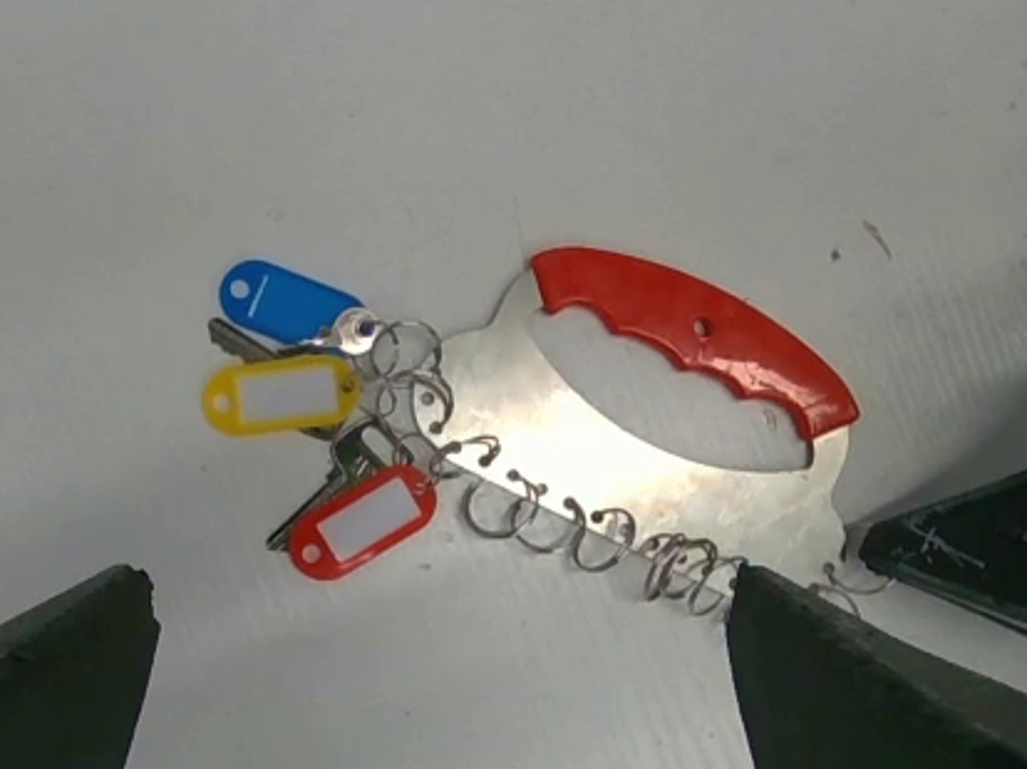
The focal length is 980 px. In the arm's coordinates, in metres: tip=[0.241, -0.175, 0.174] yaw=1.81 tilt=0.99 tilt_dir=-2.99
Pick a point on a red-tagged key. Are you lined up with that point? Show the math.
Red-tagged key: pixel (355, 527)
Spot straight below the gripper: (386, 573)
Offset right in the image ~ -0.009 m
Offset up in the image ~ 0.015 m
Image right, in the arm's axes = (cos(yaw), sin(yaw)) = (cos(1.81), sin(1.81)) = (-0.237, 0.972)
Image up, in the arm's axes = (-sin(yaw), cos(yaw)) = (-0.972, -0.237)
Move = offset right * image right + offset up * image up = -0.009 * (-0.237, 0.972) + 0.015 * (-0.972, -0.237) = (-0.012, -0.012) m
New position = tip + move = (0.241, -0.175) + (-0.012, -0.012) = (0.229, -0.187) m
Distance to move = sqrt((-0.012)**2 + (-0.012)**2) = 0.017 m
Lined up (within 0.02 m)? 0.017 < 0.02, so yes
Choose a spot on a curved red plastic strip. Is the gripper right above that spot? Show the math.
Curved red plastic strip: pixel (708, 331)
Spot straight below the gripper: (386, 573)
Offset right in the image ~ 0.105 m
Offset up in the image ~ 0.078 m
Image right, in the arm's axes = (cos(yaw), sin(yaw)) = (cos(1.81), sin(1.81)) = (-0.237, 0.972)
Image up, in the arm's axes = (-sin(yaw), cos(yaw)) = (-0.972, -0.237)
Move = offset right * image right + offset up * image up = 0.105 * (-0.237, 0.972) + 0.078 * (-0.972, -0.237) = (-0.101, 0.084) m
New position = tip + move = (0.241, -0.175) + (-0.101, 0.084) = (0.140, -0.091) m
Distance to move = sqrt((-0.101)**2 + 0.084**2) = 0.131 m
Lined up (within 0.02 m)? 0.131 >= 0.02, so no
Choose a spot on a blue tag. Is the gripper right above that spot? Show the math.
Blue tag: pixel (269, 298)
Spot straight below the gripper: (386, 573)
Offset right in the image ~ -0.037 m
Offset up in the image ~ 0.086 m
Image right, in the arm's axes = (cos(yaw), sin(yaw)) = (cos(1.81), sin(1.81)) = (-0.237, 0.972)
Image up, in the arm's axes = (-sin(yaw), cos(yaw)) = (-0.972, -0.237)
Move = offset right * image right + offset up * image up = -0.037 * (-0.237, 0.972) + 0.086 * (-0.972, -0.237) = (-0.075, -0.056) m
New position = tip + move = (0.241, -0.175) + (-0.075, -0.056) = (0.166, -0.231) m
Distance to move = sqrt((-0.075)**2 + (-0.056)**2) = 0.094 m
Lined up (within 0.02 m)? 0.094 >= 0.02, so no
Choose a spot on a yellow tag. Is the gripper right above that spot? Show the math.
Yellow tag: pixel (301, 390)
Spot straight below the gripper: (386, 573)
Offset right in the image ~ -0.026 m
Offset up in the image ~ 0.057 m
Image right, in the arm's axes = (cos(yaw), sin(yaw)) = (cos(1.81), sin(1.81)) = (-0.237, 0.972)
Image up, in the arm's axes = (-sin(yaw), cos(yaw)) = (-0.972, -0.237)
Move = offset right * image right + offset up * image up = -0.026 * (-0.237, 0.972) + 0.057 * (-0.972, -0.237) = (-0.049, -0.039) m
New position = tip + move = (0.241, -0.175) + (-0.049, -0.039) = (0.192, -0.214) m
Distance to move = sqrt((-0.049)**2 + (-0.039)**2) = 0.063 m
Lined up (within 0.02 m)? 0.063 >= 0.02, so no
